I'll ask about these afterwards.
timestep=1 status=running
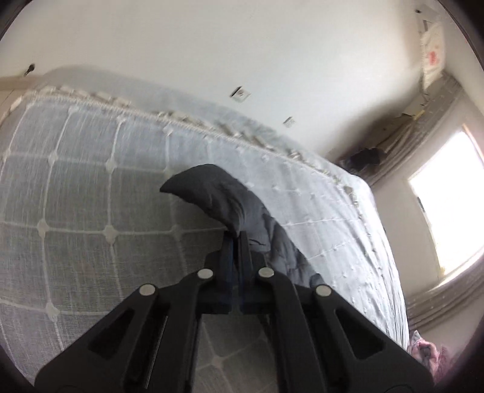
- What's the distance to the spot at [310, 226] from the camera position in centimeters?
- That's 34.6 centimeters.
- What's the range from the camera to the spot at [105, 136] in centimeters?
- Approximately 16.6 centimeters.
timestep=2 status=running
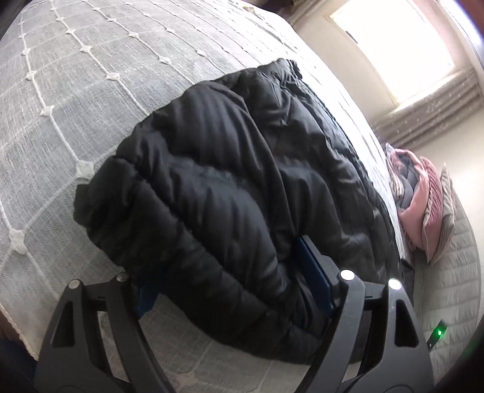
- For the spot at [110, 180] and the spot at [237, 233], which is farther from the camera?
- The spot at [237, 233] is further away.
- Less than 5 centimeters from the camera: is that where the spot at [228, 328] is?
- no
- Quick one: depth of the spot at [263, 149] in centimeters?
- Around 10.9 centimeters.
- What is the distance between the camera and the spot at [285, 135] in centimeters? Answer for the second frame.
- Close to 13.9 centimeters.
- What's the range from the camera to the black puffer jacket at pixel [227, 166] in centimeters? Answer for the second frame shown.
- Approximately 10.0 centimeters.
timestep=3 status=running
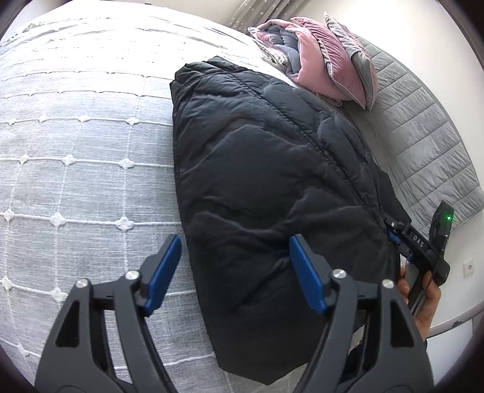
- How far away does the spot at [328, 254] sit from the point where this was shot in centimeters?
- 11.1 centimeters from the camera.
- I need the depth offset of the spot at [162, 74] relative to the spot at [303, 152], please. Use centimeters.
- 16.1 centimeters.
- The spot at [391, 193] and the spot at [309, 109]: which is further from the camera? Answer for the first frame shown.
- The spot at [391, 193] lies farther out.
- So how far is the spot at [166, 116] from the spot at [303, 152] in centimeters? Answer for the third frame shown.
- Looks like 19.5 centimeters.
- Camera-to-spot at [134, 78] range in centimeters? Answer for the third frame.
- Roughly 24.2 centimeters from the viewpoint.
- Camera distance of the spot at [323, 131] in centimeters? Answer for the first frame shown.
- Somewhere near 152.0 centimeters.
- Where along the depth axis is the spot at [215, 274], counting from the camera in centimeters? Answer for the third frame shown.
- Roughly 11.0 centimeters from the viewpoint.
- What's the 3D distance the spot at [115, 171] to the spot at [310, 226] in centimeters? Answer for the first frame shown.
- Approximately 34.0 centimeters.
